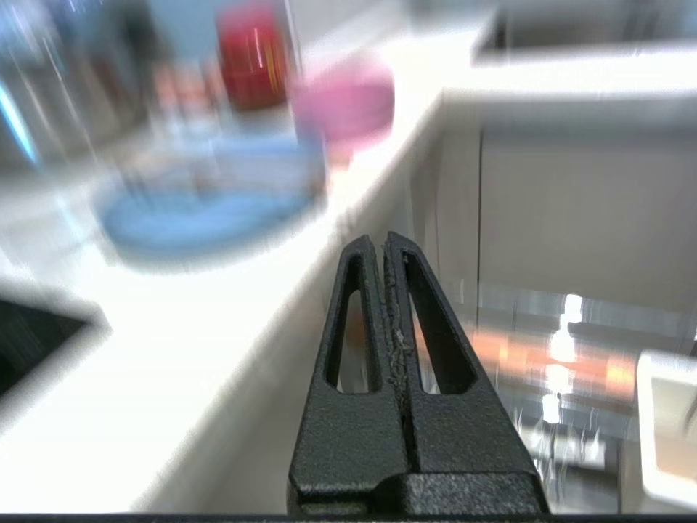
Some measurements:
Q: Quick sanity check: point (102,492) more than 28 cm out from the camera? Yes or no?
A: no
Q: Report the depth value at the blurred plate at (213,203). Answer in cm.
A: Somewhere near 41.0 cm.
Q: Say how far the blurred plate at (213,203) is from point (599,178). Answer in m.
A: They're about 0.494 m apart.
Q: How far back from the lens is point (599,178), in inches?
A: 24.4 in or so.
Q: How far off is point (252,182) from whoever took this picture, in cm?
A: I'd say 41.6 cm.
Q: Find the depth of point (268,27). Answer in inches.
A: 21.6 in.
